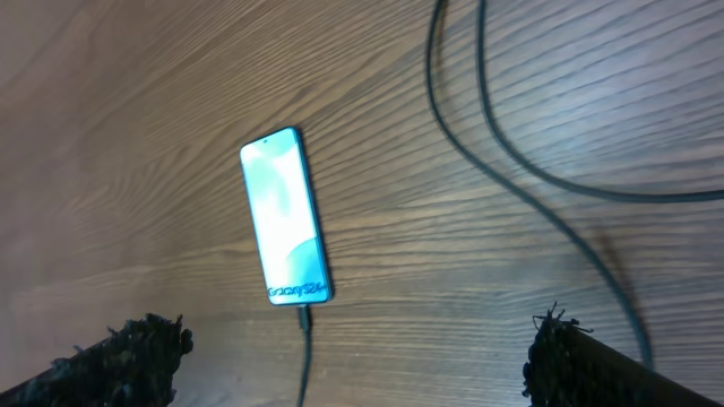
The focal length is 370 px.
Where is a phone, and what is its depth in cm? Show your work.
Pixel: (277, 181)
Opposite edges: (268, 135), (302, 303)
Size in the image = √((302 - 268)² + (303 - 135)²) = 171 px
Actual size ≈ 15.6 cm
Distance = focal length × actual size / size in the image = 370 × 15.6 / 171 = 33.8 cm
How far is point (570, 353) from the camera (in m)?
0.079
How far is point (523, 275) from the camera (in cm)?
24.3
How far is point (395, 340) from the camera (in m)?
0.295
